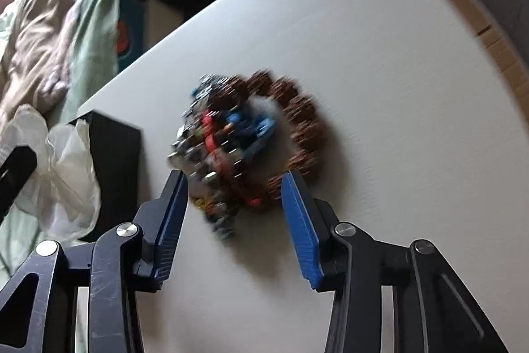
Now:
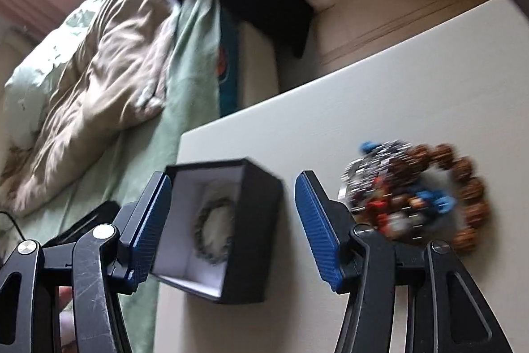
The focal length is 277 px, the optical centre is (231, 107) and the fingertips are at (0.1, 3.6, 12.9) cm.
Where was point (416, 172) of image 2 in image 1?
[237, 101]
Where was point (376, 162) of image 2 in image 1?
[202, 98]
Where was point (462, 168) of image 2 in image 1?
[276, 89]
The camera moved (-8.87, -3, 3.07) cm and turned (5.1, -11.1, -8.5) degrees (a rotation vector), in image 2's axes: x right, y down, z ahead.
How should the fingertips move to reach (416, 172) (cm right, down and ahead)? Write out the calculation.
Match in image 1: (237, 101)
Lens distortion: too large to triangulate
Depth ~ 15.0 cm
Right of the camera ~ 12.3 cm
Down from the camera ~ 4.3 cm
Offset = (right, down, depth) - fingertips = (12.3, 4.3, 15.0) - (0.1, 3.6, 12.9) = (12.2, 0.7, 2.1) cm
Between the fingers? no
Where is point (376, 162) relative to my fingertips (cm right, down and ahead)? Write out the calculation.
Match in image 1: (202, 98)
Lens distortion: too large to triangulate
Depth ~ 17.6 cm
Right of the camera ~ 10.4 cm
Down from the camera ~ 3.9 cm
Offset = (right, down, depth) - fingertips = (10.4, 3.9, 17.6) - (0.1, 3.6, 12.9) = (10.3, 0.3, 4.7) cm
Between the fingers? no
